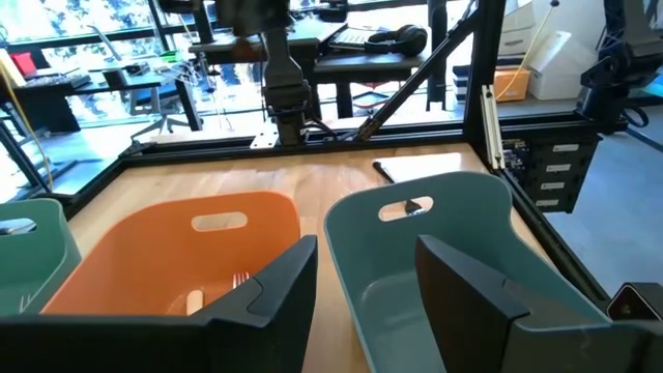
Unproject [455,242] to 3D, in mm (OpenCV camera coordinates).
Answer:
(136, 60, 377)

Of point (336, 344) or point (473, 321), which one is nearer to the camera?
point (473, 321)

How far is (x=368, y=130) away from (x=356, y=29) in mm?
719

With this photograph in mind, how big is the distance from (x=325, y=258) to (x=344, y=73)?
750 mm

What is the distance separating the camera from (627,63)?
563 mm

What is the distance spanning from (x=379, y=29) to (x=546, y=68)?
247.9cm

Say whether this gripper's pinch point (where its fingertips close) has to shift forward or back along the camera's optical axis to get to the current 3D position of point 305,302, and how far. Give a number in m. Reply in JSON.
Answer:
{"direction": "back", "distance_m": 0.027}

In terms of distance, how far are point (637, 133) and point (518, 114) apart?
2.522m

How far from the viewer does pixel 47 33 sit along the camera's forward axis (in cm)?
273.8

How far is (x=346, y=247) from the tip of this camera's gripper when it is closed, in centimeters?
22.9

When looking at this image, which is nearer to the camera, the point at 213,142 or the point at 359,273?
the point at 359,273

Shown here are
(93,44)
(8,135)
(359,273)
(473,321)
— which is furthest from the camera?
(93,44)

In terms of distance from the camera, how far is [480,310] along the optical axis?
68 mm

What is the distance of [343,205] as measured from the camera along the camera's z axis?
1.066ft

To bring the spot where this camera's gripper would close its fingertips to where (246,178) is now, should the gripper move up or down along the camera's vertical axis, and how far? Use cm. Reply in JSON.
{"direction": "up", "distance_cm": 4.0}

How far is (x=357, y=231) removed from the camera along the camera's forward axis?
34.4 centimetres

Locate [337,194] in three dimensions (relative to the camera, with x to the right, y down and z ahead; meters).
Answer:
(0.004, 0.007, 0.553)

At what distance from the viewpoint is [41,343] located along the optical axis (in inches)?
1.38

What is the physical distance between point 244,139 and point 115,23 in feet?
10.085

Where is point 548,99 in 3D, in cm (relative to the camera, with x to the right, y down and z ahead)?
(193.6, -81.3, 300.6)

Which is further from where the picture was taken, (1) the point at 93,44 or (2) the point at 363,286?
(1) the point at 93,44

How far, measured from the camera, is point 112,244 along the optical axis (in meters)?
0.322

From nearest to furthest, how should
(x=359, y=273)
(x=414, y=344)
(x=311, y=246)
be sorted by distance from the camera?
(x=311, y=246)
(x=414, y=344)
(x=359, y=273)

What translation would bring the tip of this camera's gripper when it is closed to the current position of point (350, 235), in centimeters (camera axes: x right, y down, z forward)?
(0.6, 2.7, 22.9)

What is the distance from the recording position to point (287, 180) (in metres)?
0.602

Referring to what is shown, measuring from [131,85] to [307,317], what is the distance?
2.222 meters

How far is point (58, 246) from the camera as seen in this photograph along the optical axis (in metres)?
0.408
